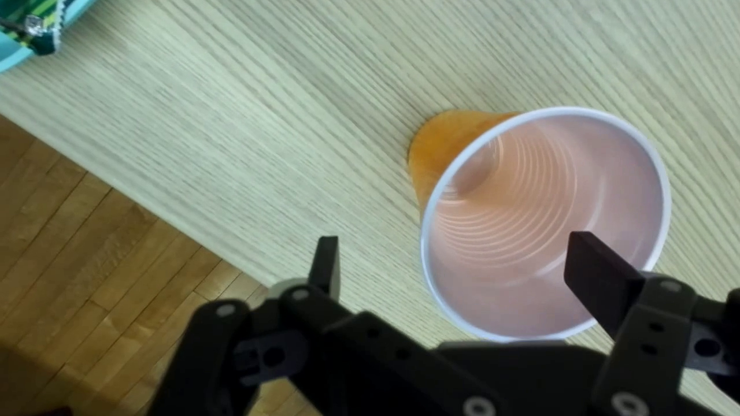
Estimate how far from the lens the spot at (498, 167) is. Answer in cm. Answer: About 26.0 centimetres from the camera.
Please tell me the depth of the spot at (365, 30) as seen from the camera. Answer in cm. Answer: 23.1 centimetres.
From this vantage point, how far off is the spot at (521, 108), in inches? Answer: 10.0 inches from the camera.
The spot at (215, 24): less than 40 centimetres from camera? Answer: yep
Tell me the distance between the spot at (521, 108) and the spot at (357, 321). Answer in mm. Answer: Around 202 millimetres, point to point.
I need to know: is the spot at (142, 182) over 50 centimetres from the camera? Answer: nope
